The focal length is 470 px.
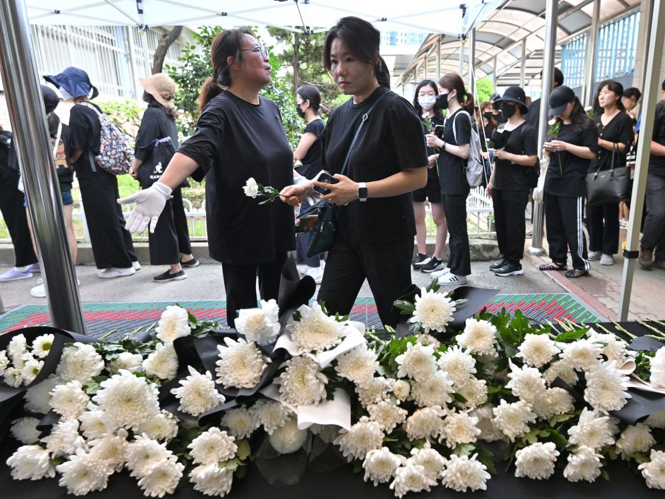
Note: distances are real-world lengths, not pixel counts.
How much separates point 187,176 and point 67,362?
96 centimetres

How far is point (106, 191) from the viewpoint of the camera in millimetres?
4410

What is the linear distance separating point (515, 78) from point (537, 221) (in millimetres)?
17095

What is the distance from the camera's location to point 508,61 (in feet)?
46.8

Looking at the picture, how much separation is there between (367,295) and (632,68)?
20.4 feet

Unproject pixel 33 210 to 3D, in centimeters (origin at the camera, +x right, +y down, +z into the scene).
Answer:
(-75, -10, 119)

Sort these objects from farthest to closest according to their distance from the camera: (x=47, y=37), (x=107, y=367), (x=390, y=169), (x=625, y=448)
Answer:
(x=47, y=37) → (x=390, y=169) → (x=107, y=367) → (x=625, y=448)

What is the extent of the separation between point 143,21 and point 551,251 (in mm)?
6071

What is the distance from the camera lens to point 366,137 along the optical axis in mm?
1759

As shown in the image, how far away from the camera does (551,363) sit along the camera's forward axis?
0.91 meters

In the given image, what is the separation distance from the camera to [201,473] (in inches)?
31.3

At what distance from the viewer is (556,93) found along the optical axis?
13.2ft

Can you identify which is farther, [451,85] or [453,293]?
[451,85]

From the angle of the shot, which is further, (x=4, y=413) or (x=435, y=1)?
(x=435, y=1)

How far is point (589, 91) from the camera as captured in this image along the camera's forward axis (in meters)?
8.08

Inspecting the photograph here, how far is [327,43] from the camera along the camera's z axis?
5.86ft

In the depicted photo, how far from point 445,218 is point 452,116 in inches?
36.6

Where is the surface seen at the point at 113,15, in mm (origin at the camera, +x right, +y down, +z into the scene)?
(-2995, -3200, 6473)

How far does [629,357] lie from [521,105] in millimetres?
3582

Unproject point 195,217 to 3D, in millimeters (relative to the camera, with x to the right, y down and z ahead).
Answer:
(-1658, -392, 5727)

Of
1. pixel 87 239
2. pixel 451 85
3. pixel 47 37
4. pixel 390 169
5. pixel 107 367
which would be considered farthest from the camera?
pixel 47 37

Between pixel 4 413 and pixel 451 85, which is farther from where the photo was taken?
pixel 451 85

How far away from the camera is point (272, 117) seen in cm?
218
